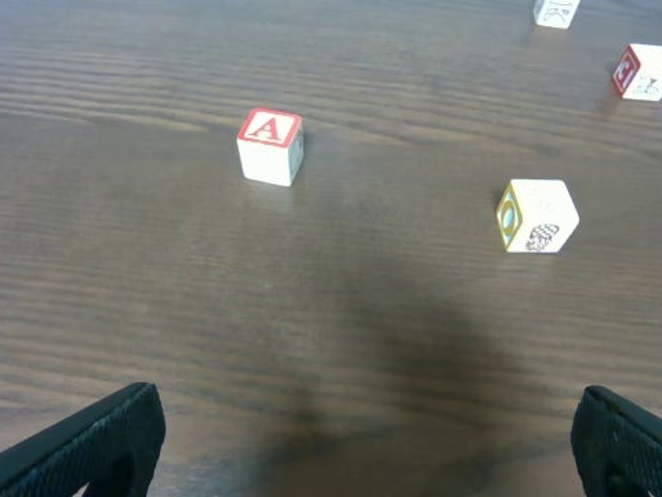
> how far away is the spot at pixel x=436, y=234 from the camera in this shot
Answer in a sentence.
The spot at pixel x=436, y=234 sits about 254mm away.
> Which is nearest the camera out of the spot at pixel x=453, y=111 and the spot at pixel x=599, y=257? Tell me briefly.
The spot at pixel x=599, y=257, by the look of it.
> Give me the range from the camera to the spot at pixel x=330, y=351. Tell me briefly.
Depth: 213mm.
> From where this photo was taken, how far away is the spot at pixel x=84, y=257? Tell me briefly.
Around 244mm.
> Let me know the depth of the spot at pixel x=499, y=345. Answer in a sentence.
It's about 214mm away.
> how far away is the spot at pixel x=466, y=274 from the camera in this shot
Answer in a sentence.
It's 238mm away.
